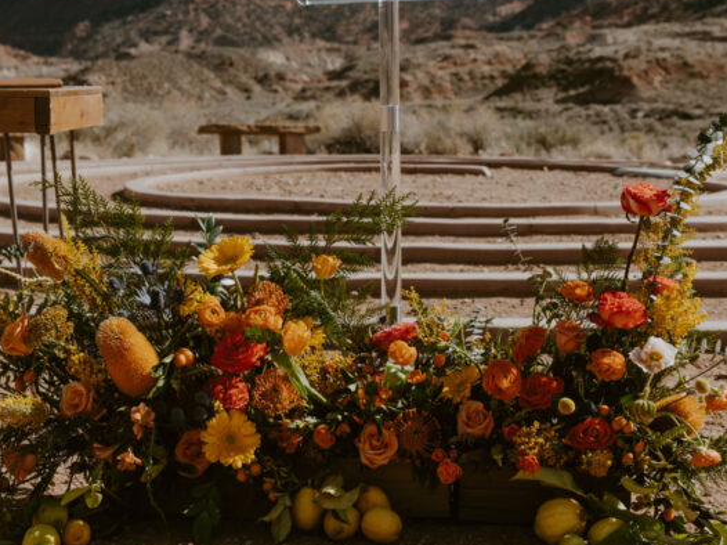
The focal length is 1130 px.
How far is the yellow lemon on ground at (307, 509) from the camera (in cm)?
303.5
